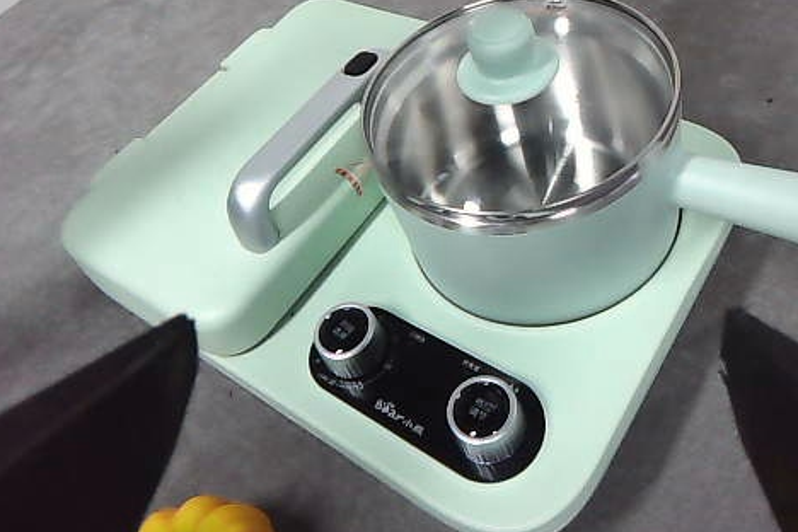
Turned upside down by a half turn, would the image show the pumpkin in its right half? Yes.
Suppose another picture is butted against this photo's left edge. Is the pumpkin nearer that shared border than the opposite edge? Yes.
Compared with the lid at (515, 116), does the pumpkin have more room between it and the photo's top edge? Yes.
